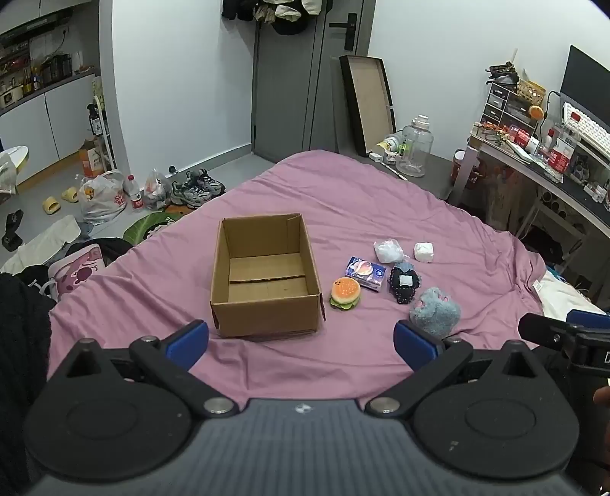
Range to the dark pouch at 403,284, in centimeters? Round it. 49 centimeters
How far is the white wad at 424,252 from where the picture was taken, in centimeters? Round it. 57 centimeters
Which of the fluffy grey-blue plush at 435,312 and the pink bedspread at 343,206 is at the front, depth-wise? the fluffy grey-blue plush
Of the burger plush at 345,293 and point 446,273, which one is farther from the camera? point 446,273
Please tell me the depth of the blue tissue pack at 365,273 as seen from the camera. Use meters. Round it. 0.51 meters
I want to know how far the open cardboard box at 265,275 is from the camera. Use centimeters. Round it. 53 centimeters
